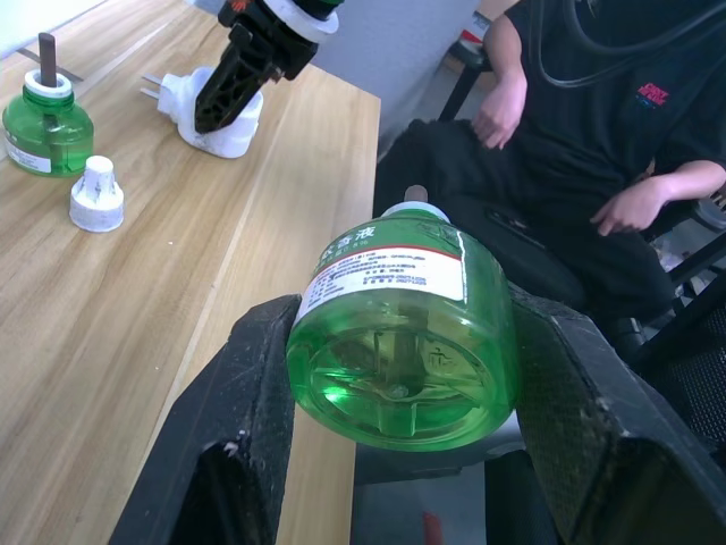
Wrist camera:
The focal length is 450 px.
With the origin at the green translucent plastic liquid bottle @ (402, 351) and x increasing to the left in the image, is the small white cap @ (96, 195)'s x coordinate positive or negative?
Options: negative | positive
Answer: positive
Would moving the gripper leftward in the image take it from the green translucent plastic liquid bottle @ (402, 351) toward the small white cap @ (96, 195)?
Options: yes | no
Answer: yes
